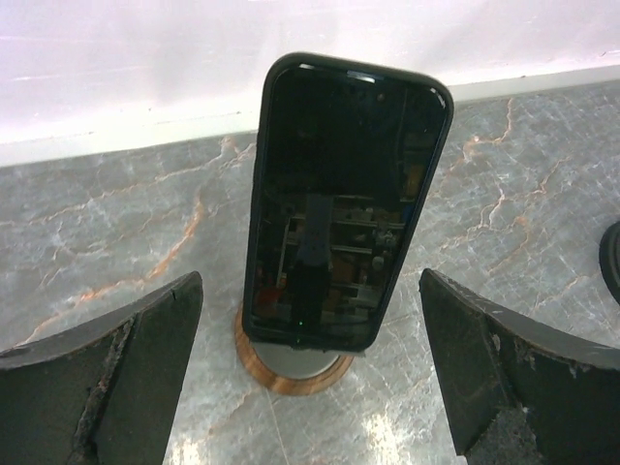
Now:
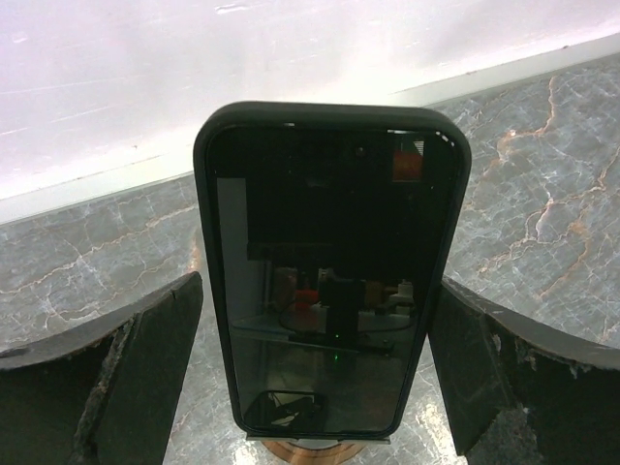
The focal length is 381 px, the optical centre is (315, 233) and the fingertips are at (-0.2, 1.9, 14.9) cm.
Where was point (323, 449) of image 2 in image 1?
[301, 379]
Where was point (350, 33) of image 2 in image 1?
[353, 35]
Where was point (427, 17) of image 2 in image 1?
[417, 32]
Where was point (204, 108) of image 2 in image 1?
[219, 83]
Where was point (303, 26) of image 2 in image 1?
[315, 22]
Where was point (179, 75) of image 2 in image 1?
[204, 49]
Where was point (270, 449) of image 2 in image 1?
[255, 376]
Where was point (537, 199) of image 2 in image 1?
[491, 194]
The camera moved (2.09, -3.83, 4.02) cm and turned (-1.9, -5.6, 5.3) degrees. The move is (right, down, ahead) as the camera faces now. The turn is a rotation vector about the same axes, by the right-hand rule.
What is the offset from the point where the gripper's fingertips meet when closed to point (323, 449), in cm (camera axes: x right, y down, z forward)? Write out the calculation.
Same point in image 1: (301, 379)
Lens distortion: small
With the camera's turn undone = (301, 379) rotated by (1.9, 5.6, -5.3) degrees = (351, 364)
Parallax in y = 364 - 449 = -85 px
Pixels from centre = 364 - 233 = 131 px
Depth = (focal length * move down - pixels from centre * move ahead) / parallax = (381 * (-3.83) - 131 * 4.02) / (-85) = (-1459.23 - 526.62) / (-85) = -1985.85 / (-85) = 23.4 cm
Right of the camera = (x - centre x) * depth / focal length = (323 - 315) * 23.4 / 381 = 0.5 cm
Down from the camera = (y - centre y) * depth / focal length = (449 - 233) * 23.4 / 381 = 13.3 cm
From the fingertips = (right, down, depth) - fingertips = (0.5, 13.3, 23.4) - (-0.2, 1.9, 14.9) = (0.7, 11.4, 8.5) cm
Between the fingers? no
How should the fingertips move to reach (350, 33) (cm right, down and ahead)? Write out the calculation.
Same point in image 1: (353, 35)
Lens distortion: small
With the camera's turn undone = (353, 35) rotated by (1.9, 5.6, -5.3) degrees = (372, 12)
Parallax in x = 372 - 350 = 22 px
Pixels from centre = 372 - 315 = 57 px
Depth = (focal length * move right - pixels from centre * move ahead) / parallax = (381 * 2.09 - 57 * 4.02) / 22 = (796.29 - 229.14) / 22 = 567.15 / 22 = 25.8 cm
Right of the camera ≈ 2.4 cm
Down from the camera ≈ -13.7 cm
From the fingertips = (right, down, depth) - fingertips = (2.4, -13.7, 25.8) - (-0.2, 1.9, 14.9) = (2.6, -15.6, 10.9) cm
Between the fingers? no
